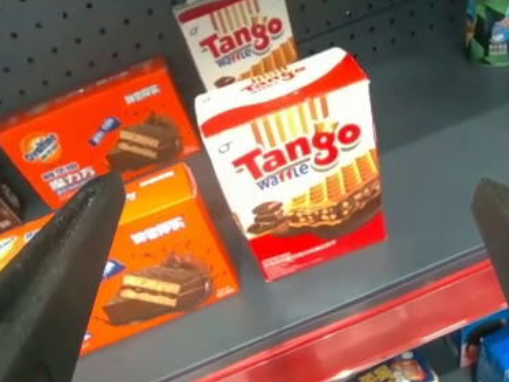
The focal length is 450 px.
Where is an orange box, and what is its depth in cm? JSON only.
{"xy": [118, 117], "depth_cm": 44.5}
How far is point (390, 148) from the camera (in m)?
0.414
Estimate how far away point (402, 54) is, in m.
0.523
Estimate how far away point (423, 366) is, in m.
0.523
